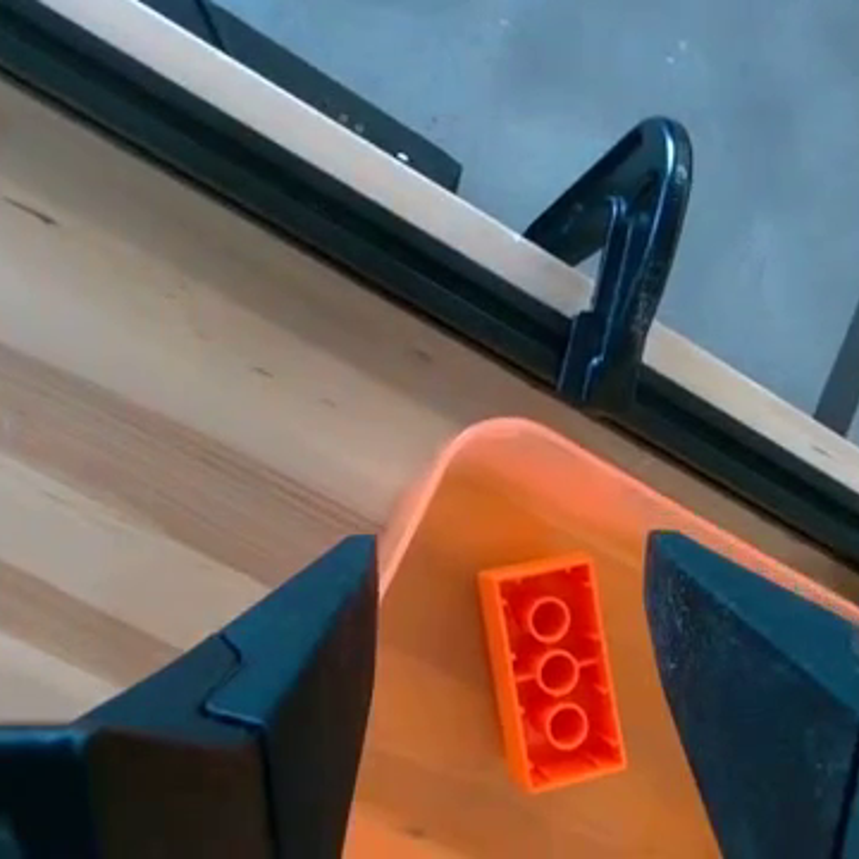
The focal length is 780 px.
what is distance of the orange tray at (518, 499) to the camera
=> Roughly 10.0 inches.
Give the depth of the orange block at (552, 671) relative to the camera.
=> Roughly 9.4 inches.
Could you tell me the width of the orange block at (552, 671)?
=> Roughly 1.4 inches.
What would a ruler say the orange block at (552, 671) is, lengthwise?
=> Roughly 2.6 inches.
